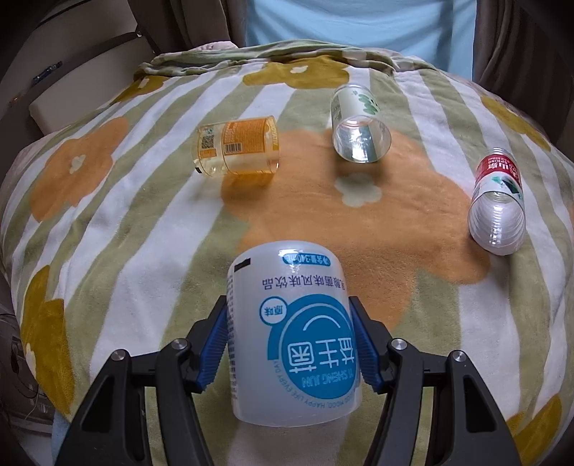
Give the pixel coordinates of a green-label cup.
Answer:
(359, 127)

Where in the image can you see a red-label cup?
[497, 204]

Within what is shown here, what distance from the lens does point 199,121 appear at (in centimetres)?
31.2

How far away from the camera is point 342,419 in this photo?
0.098 m

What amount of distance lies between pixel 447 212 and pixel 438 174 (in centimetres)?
6.0

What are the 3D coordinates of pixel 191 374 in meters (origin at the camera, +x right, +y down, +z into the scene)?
(-0.034, 0.046, 0.063)

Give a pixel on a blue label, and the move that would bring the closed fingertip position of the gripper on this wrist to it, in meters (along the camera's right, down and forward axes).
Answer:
(292, 333), offset (0.001, -0.005, -0.055)

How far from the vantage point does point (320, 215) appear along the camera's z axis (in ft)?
0.599

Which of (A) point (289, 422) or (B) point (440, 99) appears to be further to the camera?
(B) point (440, 99)

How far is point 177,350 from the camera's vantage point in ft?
0.227

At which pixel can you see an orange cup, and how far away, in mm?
(239,145), 180 mm

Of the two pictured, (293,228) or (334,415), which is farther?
(293,228)

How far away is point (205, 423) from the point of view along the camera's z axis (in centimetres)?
10.2

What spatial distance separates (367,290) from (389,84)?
431 millimetres

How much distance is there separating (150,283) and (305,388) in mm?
158

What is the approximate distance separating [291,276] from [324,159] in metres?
0.176

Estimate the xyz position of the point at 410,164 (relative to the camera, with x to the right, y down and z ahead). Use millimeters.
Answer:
(137, -90, 207)

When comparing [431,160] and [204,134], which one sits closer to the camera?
[204,134]

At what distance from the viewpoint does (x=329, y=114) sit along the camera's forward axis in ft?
0.915

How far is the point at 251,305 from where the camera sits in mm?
83

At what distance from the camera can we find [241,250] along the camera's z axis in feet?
0.564
